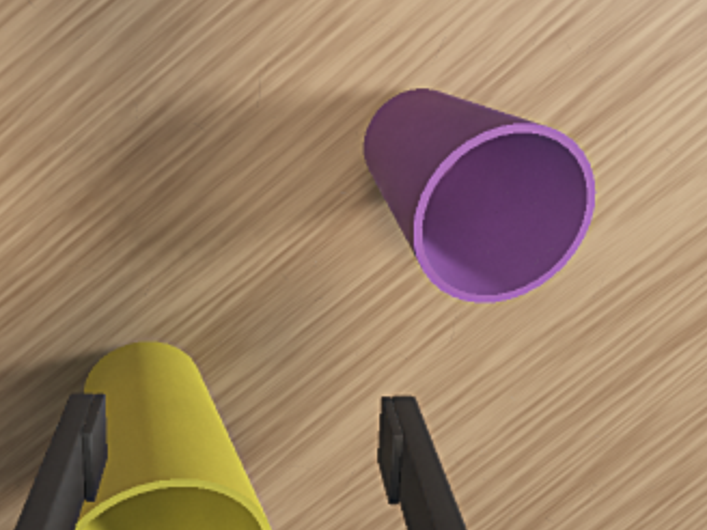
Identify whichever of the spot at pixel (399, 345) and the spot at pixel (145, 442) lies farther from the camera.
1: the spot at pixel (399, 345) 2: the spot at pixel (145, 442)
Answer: 1
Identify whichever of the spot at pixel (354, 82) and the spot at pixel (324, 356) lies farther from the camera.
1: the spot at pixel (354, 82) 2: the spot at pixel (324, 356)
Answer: 2
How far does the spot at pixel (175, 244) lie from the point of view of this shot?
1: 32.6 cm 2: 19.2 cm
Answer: 1
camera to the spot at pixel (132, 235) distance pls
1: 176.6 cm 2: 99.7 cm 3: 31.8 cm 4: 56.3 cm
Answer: 3
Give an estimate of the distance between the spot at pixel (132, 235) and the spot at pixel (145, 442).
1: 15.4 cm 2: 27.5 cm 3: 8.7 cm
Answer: 3
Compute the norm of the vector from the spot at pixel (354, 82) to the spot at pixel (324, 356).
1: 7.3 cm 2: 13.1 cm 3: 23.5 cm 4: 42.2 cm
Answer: 2
